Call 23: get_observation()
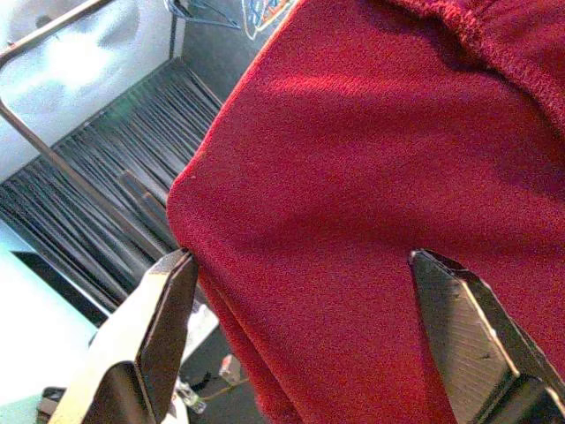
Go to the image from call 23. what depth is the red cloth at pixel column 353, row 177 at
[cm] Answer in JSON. {"estimate_cm": 10.2}
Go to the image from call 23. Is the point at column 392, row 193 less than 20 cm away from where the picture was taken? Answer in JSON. {"estimate": true}
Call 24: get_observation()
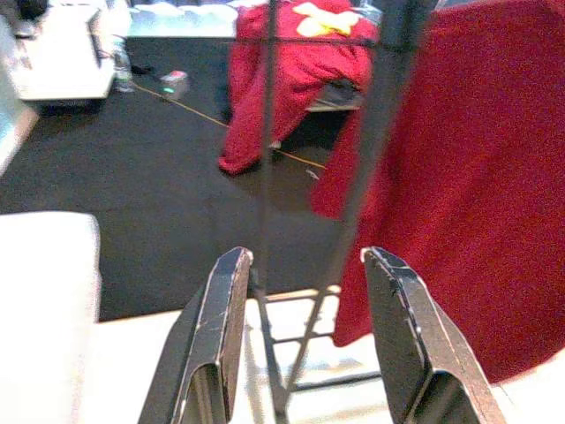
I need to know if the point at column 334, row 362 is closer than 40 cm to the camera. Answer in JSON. {"estimate": false}
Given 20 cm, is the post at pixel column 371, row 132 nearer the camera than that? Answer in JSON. {"estimate": false}
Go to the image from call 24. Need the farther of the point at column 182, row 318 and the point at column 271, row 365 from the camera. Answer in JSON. {"estimate": "point at column 271, row 365"}
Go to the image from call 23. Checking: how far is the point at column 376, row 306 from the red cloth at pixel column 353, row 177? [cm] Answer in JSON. {"estimate_cm": 3.8}
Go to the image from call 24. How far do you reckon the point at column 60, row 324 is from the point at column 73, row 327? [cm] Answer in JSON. {"estimate_cm": 2.1}
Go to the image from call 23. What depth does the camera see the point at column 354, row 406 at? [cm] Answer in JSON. {"estimate_cm": 9.9}
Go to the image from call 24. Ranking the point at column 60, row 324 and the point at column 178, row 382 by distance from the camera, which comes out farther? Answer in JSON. {"estimate": "point at column 60, row 324"}
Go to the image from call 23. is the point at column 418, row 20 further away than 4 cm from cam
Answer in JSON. {"estimate": true}
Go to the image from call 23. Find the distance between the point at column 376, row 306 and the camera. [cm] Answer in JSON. {"estimate_cm": 10.3}
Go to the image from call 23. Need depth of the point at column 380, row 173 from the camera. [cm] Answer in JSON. {"estimate_cm": 10.2}
